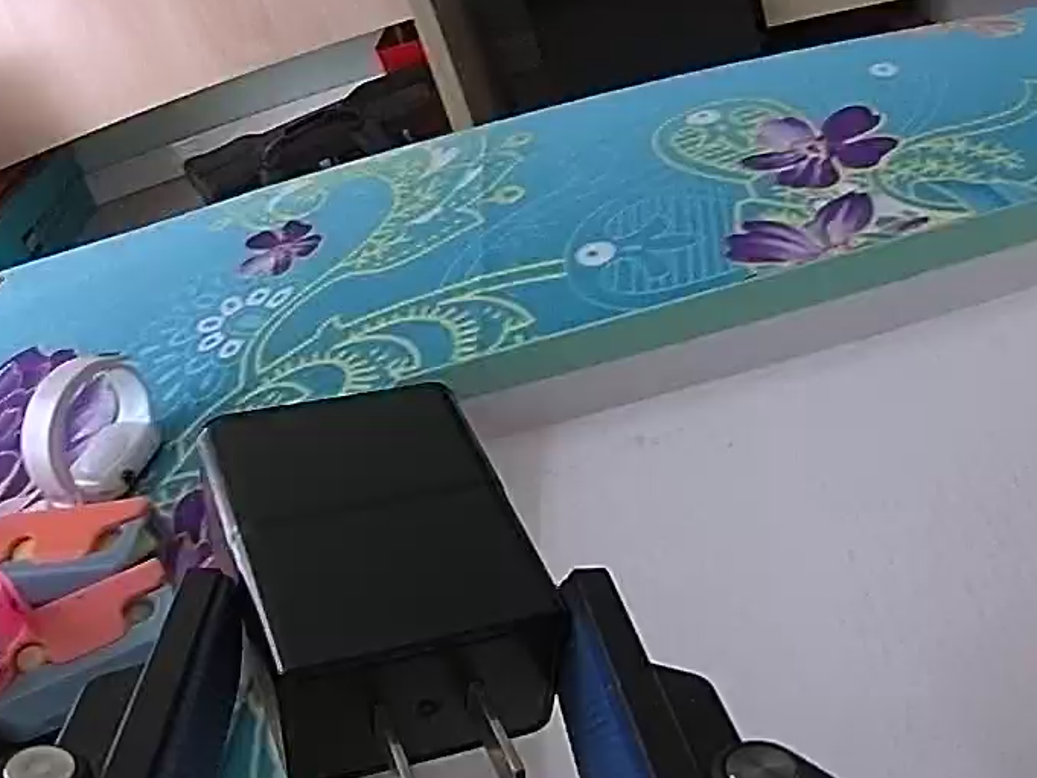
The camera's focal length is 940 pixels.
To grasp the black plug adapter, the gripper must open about 4 cm.
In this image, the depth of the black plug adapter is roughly 12 cm.
